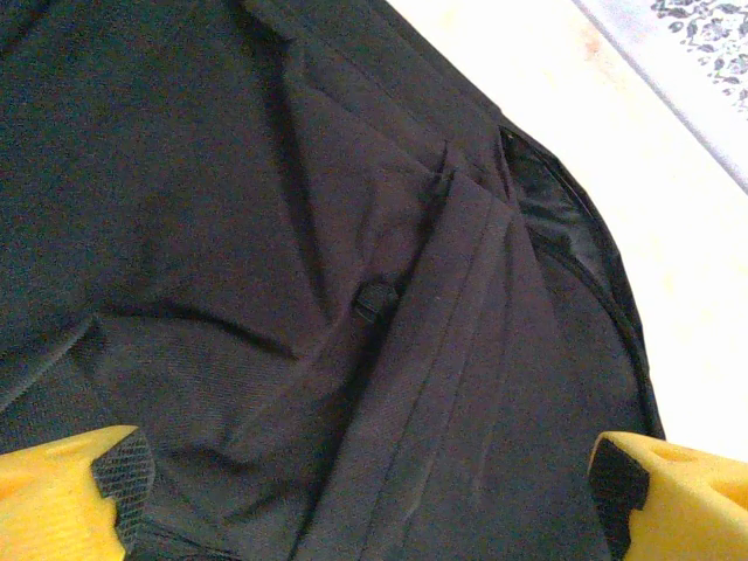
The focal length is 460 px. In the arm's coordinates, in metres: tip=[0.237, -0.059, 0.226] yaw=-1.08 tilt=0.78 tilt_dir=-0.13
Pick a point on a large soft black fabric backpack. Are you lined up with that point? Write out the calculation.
Large soft black fabric backpack: pixel (292, 257)
Where the gripper would land if lowered vertically: (254, 410)
Gap right in the picture ≈ 0.015 m
Gap up in the picture ≈ 0.059 m
Picture right, in the arm's axes = (cos(yaw), sin(yaw)) = (cos(-1.08), sin(-1.08)) = (0.471, -0.882)
Picture up, in the arm's axes = (-sin(yaw), cos(yaw)) = (0.882, 0.471)
Move = gap right × picture right + gap up × picture up = 0.015 × (0.471, -0.882) + 0.059 × (0.882, 0.471) = (0.059, 0.015) m
Target = tip + move = (0.237, -0.059) + (0.059, 0.015) = (0.296, -0.044) m
Length of the move = √(0.059² + 0.015²) = 0.061 m
Lined up (within 0.02 m)? 0.061 ≥ 0.02, so no
